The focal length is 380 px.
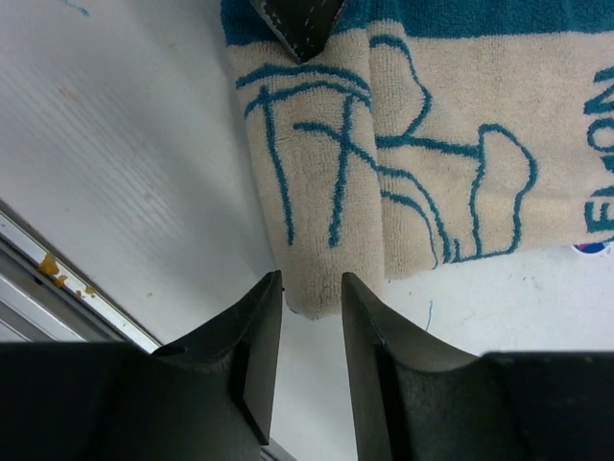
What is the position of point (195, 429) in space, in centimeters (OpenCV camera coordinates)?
(-1.8, 2.9, 5.5)

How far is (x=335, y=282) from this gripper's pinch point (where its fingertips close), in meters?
0.022

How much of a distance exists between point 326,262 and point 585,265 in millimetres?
232

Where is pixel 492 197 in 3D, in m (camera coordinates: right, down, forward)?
(0.098, -0.022, 0.206)

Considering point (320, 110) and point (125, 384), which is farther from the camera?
point (320, 110)

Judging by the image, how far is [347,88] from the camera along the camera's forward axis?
0.525 feet

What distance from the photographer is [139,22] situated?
16.9 centimetres

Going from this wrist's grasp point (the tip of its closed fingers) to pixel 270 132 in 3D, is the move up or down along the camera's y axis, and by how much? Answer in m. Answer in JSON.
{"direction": "up", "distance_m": 0.063}

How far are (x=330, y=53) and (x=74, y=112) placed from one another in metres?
0.120

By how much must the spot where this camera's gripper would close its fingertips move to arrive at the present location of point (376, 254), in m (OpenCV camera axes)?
(0.029, -0.010, 0.019)

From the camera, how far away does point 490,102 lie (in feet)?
0.622

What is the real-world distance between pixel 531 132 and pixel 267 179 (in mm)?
146

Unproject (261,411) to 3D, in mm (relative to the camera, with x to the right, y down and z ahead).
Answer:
(-14, 45, 97)

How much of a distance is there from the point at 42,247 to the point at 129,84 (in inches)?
3.59

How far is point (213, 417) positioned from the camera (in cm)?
5.8

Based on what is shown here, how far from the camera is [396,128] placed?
0.609 ft

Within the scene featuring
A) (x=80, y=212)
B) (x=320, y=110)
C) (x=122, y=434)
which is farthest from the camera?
(x=80, y=212)

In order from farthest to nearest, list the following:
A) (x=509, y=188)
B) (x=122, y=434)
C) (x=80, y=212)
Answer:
(x=509, y=188)
(x=80, y=212)
(x=122, y=434)

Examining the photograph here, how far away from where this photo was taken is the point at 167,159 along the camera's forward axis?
0.188 metres

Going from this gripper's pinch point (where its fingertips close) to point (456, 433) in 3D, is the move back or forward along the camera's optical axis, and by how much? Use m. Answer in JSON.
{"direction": "back", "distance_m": 0.108}

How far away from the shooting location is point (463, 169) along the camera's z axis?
19.8 centimetres

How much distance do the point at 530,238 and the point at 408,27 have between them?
138 mm

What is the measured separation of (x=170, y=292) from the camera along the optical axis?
0.678ft

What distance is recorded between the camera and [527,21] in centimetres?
18.6

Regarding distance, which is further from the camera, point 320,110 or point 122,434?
point 320,110

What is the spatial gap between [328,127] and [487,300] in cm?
18.3

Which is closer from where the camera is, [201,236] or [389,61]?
[389,61]
